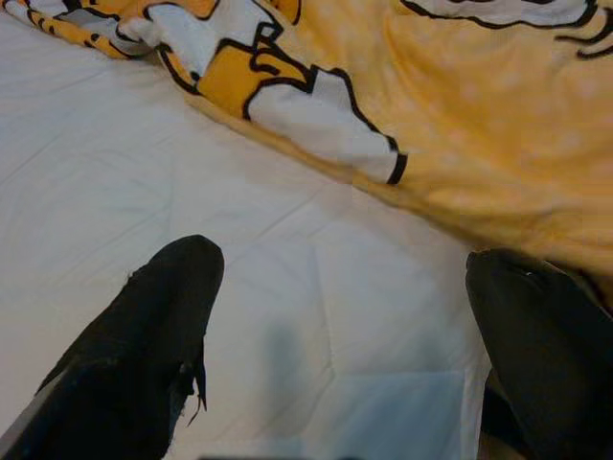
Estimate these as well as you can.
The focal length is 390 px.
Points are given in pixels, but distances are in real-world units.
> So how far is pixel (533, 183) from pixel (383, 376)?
The actual distance between pixel (533, 183) and pixel (383, 376) is close to 0.151 m.
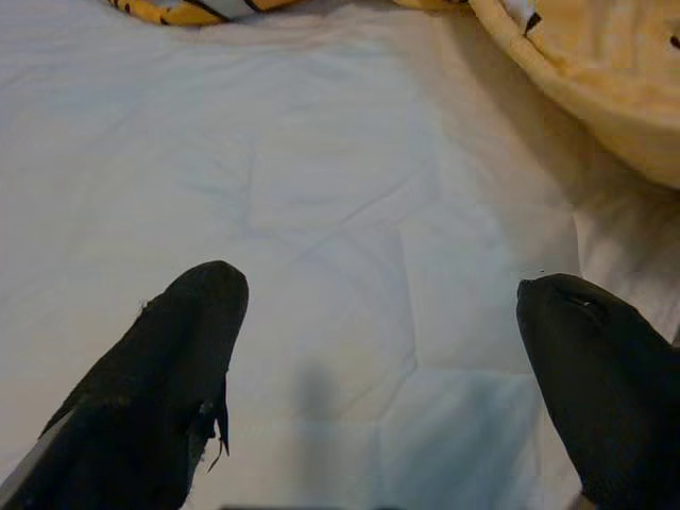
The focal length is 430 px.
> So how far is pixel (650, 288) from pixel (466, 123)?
The actual distance between pixel (650, 288) and pixel (466, 123) is close to 0.149 m.
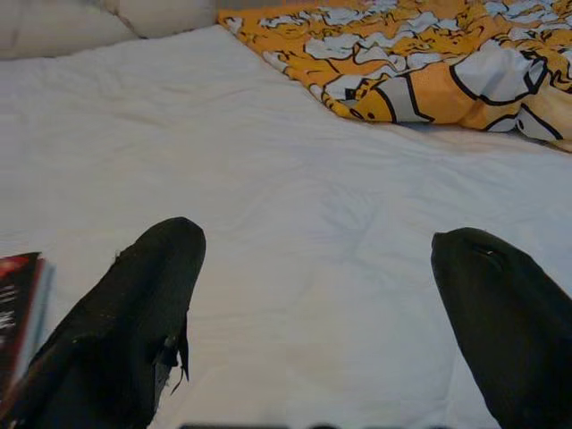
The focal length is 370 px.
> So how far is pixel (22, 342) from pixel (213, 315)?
The actual distance between pixel (22, 342) and pixel (213, 315) is close to 0.136 m.
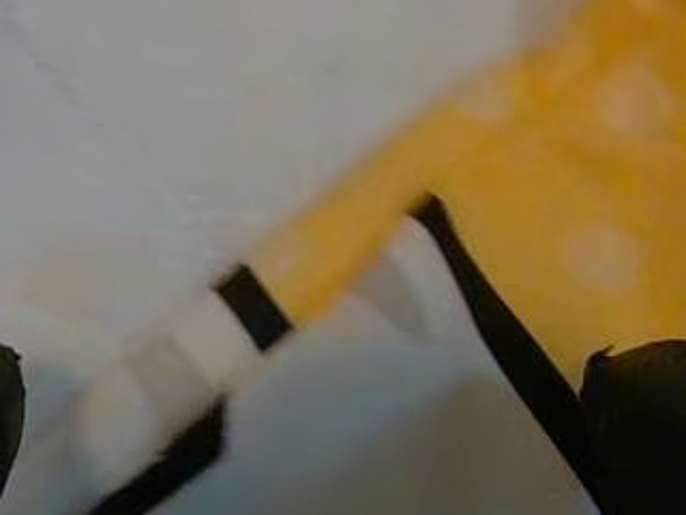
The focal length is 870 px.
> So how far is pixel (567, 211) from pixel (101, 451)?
The actual distance between pixel (567, 211) and pixel (101, 451) is close to 0.073 m.
